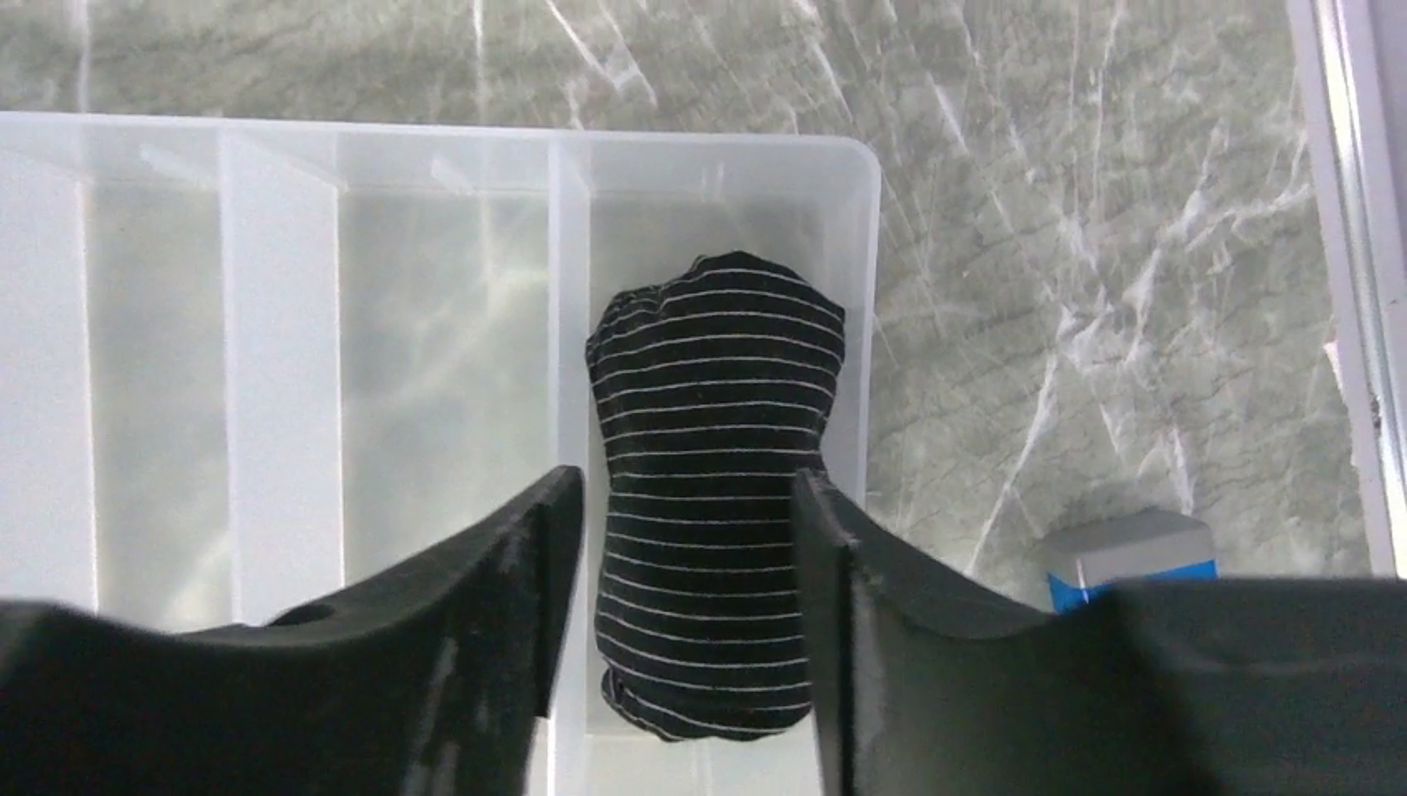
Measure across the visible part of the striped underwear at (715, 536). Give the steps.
True size ≈ 11.0 cm
Edges: (715, 257), (715, 735)
Apparent size = 735 − 257 = 478 px
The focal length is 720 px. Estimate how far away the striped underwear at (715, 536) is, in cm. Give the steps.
Depth = focal length × true size ÷ apparent size = 720 × 11.0 ÷ 478 = 16.6 cm
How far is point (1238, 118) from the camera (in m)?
0.221
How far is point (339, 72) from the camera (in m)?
0.209
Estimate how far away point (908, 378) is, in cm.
22.2
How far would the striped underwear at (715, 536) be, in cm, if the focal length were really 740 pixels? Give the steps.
Depth = focal length × true size ÷ apparent size = 740 × 11.0 ÷ 478 = 17.0 cm
